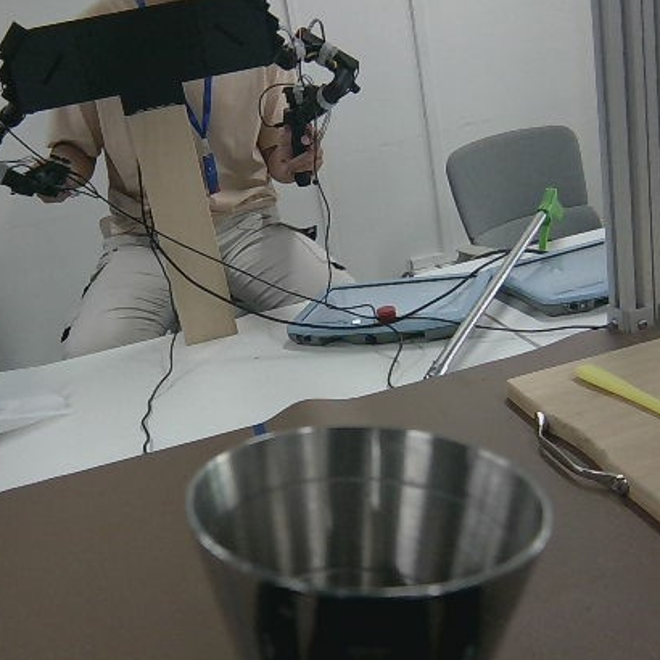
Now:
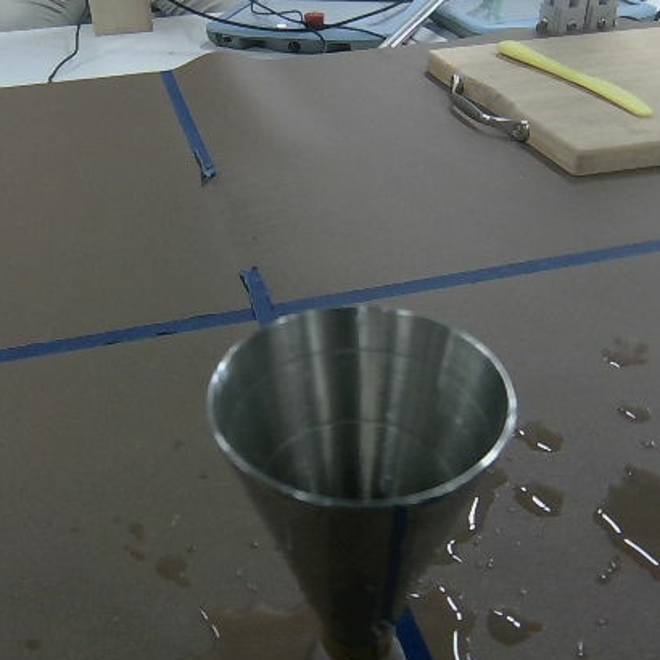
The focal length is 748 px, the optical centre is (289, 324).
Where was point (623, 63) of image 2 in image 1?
out of view
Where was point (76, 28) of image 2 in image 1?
[170, 339]
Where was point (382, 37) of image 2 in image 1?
[455, 323]
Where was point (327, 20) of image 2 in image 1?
[398, 312]
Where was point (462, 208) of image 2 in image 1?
[578, 604]
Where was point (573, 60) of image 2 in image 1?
[655, 379]
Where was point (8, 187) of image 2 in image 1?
[123, 607]
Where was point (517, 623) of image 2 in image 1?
out of view
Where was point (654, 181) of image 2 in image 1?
out of view
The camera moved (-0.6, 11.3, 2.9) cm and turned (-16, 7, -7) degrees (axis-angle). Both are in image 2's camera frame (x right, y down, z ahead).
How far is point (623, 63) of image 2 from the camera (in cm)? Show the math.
In image 1: out of view, so can't triangulate
Depth by eye ≈ 58.2 cm
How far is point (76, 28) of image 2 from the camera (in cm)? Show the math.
In image 1: (170, 339)
Lens distortion: small
Corrected for the turn = (170, 339) rotated by (16, -7, 7) degrees = (80, 101)
Disparity in y = 101 - 28 = 73 px
Pixels from centre = 101 - 324 = -223 px
Depth = (focal length × move down - pixels from centre × move ahead) / disparity = (748 × 11.3 - (-223) × 2.9) / 73 = (8452.4 - (-646.7)) / 73 = 9099.1 / 73 = 124.6 cm
